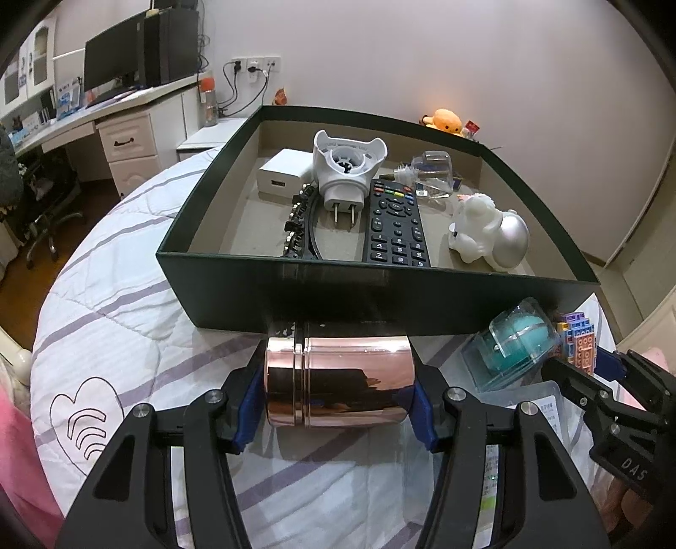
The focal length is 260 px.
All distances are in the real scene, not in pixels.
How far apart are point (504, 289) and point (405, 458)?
0.092 metres

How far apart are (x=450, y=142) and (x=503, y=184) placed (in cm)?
8.3

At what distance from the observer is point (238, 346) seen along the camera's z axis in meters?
0.121

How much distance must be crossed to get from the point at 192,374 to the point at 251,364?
1.65 inches

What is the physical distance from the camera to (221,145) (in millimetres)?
897

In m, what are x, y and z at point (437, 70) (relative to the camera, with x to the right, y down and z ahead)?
(0.519, -1.020, 0.892)

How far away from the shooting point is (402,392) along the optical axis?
84 millimetres

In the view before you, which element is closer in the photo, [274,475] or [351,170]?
[274,475]

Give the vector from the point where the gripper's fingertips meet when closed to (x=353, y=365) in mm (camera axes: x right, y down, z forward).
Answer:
(8, -5, -47)

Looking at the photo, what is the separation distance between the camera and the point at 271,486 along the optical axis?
8.1 centimetres

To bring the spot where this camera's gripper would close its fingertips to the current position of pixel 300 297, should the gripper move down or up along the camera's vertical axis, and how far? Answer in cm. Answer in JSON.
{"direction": "up", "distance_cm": 2.7}

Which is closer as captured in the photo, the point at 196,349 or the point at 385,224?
the point at 196,349

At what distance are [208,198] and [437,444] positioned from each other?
156 millimetres

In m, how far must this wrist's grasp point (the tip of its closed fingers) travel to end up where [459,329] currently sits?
0.074

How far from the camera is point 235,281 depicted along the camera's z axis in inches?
3.78

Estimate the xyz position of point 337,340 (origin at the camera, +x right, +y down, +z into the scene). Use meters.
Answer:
(0.002, 0.022, 0.090)

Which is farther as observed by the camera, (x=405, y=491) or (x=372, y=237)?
(x=372, y=237)

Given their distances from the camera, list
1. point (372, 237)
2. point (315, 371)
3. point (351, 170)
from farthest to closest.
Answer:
point (351, 170) > point (372, 237) > point (315, 371)

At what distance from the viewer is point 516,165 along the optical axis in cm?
121.8

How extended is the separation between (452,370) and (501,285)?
0.183 feet

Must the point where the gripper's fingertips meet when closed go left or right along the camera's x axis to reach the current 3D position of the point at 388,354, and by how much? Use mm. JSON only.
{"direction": "right", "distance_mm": 20}

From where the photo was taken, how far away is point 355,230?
0.619 ft

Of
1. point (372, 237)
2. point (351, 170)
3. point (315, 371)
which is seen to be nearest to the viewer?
point (315, 371)

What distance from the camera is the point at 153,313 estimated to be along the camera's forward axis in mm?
123

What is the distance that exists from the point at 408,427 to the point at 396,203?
159mm

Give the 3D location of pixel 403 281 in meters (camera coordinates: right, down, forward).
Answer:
(0.027, 0.001, 0.098)

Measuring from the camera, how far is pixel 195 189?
0.114 meters
